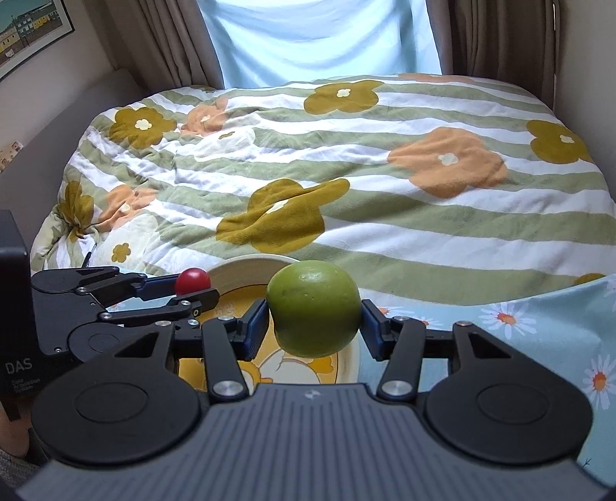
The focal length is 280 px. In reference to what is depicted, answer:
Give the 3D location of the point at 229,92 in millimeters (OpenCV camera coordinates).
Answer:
(-361, -639, 1124)

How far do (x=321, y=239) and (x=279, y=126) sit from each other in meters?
0.499

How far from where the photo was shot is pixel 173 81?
1272 mm

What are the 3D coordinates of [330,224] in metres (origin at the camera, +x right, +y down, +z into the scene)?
(0.038, -0.024, 0.556)

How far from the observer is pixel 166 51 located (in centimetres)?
112.5

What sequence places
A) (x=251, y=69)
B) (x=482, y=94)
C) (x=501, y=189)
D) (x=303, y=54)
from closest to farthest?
1. (x=501, y=189)
2. (x=482, y=94)
3. (x=303, y=54)
4. (x=251, y=69)

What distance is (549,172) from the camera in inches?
19.19

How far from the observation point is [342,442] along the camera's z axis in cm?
4.2

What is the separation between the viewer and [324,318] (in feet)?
0.381

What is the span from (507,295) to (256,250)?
460 mm

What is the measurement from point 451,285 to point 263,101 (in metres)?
0.905

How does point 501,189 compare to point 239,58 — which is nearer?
point 501,189

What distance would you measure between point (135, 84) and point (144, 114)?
0.465 metres

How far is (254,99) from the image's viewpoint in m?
1.008

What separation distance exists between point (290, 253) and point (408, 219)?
0.760ft

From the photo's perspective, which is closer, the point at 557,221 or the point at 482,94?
the point at 557,221

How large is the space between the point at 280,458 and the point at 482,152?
72.6 cm

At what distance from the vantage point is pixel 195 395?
0.051m

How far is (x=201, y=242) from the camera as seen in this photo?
0.623 meters

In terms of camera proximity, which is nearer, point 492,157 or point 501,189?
point 501,189

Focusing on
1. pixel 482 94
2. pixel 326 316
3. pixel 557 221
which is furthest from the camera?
pixel 482 94

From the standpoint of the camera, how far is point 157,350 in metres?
0.070

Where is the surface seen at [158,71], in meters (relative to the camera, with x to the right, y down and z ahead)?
(-0.836, -0.902, 1.220)
